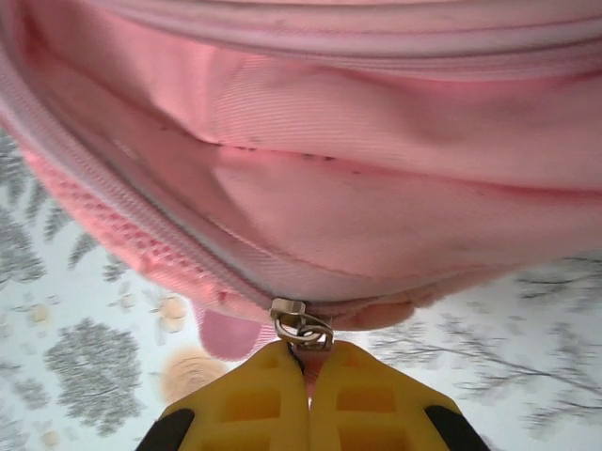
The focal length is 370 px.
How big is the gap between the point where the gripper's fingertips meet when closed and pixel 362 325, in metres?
0.019

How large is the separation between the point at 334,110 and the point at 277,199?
0.027 m

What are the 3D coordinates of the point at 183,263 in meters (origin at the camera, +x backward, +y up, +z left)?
(-0.098, -0.010, 0.032)

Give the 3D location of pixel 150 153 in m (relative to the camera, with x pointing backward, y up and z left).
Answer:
(-0.098, 0.019, 0.041)

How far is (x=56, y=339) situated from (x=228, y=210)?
16.0 centimetres

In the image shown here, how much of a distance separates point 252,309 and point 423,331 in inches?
3.18

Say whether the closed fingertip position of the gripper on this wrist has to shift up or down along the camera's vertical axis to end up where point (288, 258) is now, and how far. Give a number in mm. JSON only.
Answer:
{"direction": "up", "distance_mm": 27}

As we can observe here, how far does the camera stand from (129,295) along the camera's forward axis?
0.176m

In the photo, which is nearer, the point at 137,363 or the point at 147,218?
the point at 147,218

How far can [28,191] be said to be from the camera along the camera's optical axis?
182 mm

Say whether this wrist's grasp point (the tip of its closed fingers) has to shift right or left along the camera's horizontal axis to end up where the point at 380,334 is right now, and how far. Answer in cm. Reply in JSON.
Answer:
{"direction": "right", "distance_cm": 3.0}

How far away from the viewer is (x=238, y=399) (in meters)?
0.070

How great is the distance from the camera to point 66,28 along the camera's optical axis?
10.4cm

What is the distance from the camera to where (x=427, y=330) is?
14.6cm

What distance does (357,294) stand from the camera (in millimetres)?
88

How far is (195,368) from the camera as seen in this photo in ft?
0.568

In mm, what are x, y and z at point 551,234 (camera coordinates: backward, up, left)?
(-94, -2, -64)

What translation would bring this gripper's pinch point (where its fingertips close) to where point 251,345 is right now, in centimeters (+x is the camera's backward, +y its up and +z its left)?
(-6.0, -1.5, 2.3)

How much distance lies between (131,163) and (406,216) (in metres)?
0.071

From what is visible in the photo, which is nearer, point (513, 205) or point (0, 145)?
point (513, 205)

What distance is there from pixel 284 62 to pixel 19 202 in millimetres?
167

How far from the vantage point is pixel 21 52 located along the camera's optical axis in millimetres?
100

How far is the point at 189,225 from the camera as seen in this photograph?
9.0 centimetres

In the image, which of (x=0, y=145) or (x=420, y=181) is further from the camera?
(x=0, y=145)

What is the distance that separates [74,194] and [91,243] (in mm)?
91
